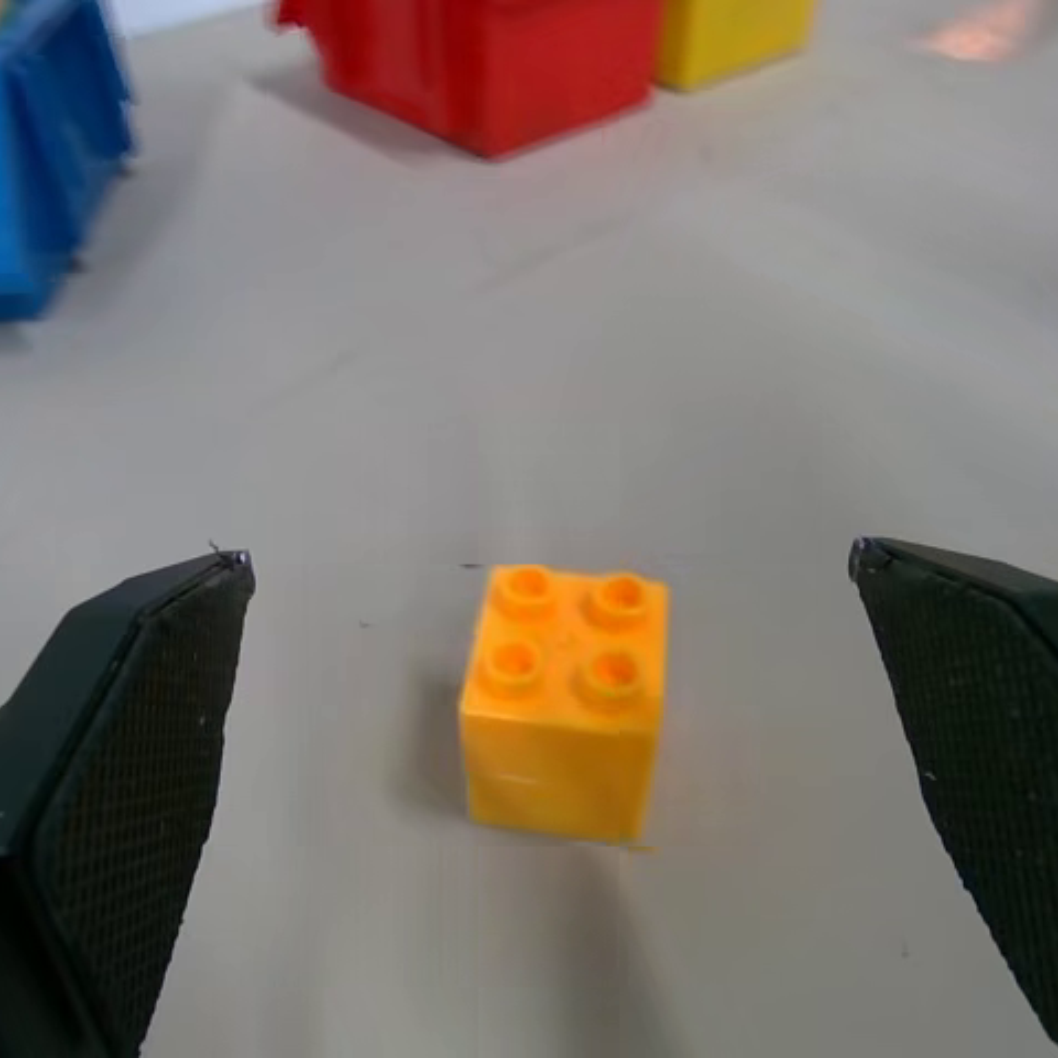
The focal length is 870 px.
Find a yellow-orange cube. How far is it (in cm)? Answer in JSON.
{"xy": [563, 684], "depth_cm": 13.6}
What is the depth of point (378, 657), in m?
0.181
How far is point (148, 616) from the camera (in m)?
0.075
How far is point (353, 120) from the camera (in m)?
0.394
